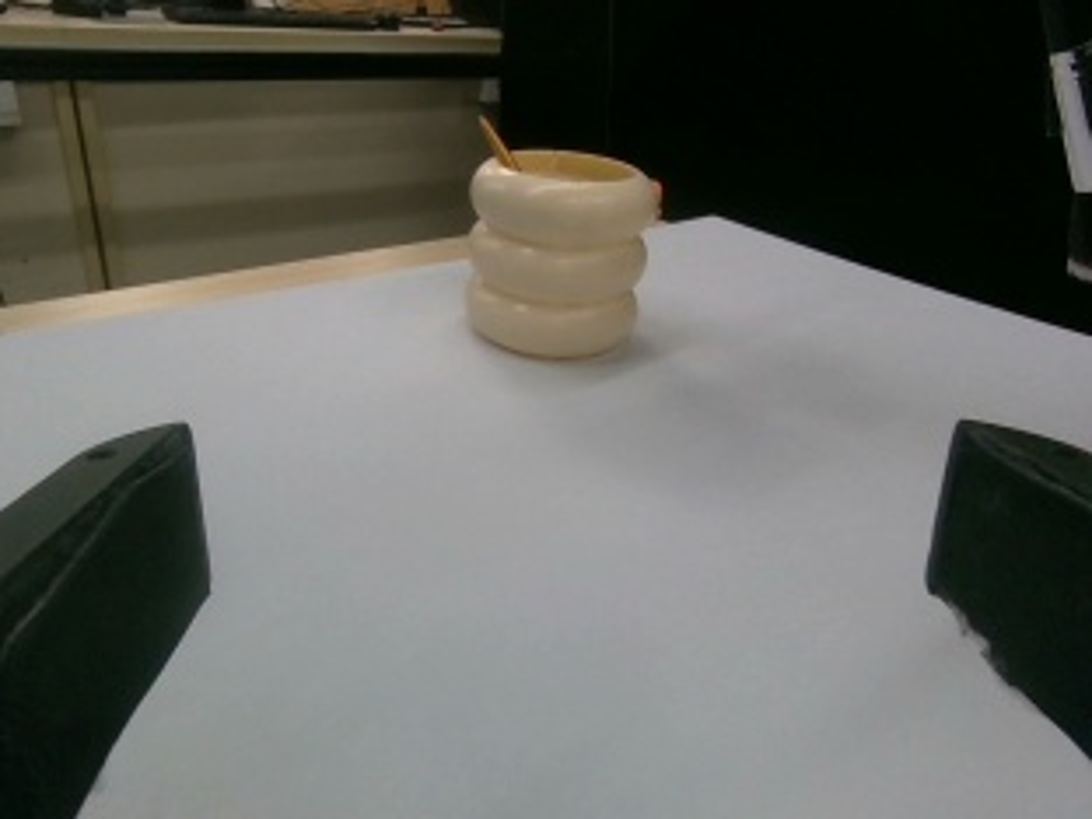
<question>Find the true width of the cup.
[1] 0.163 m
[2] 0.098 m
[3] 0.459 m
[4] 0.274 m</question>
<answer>[2] 0.098 m</answer>
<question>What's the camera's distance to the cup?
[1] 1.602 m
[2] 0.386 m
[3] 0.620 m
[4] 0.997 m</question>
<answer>[2] 0.386 m</answer>
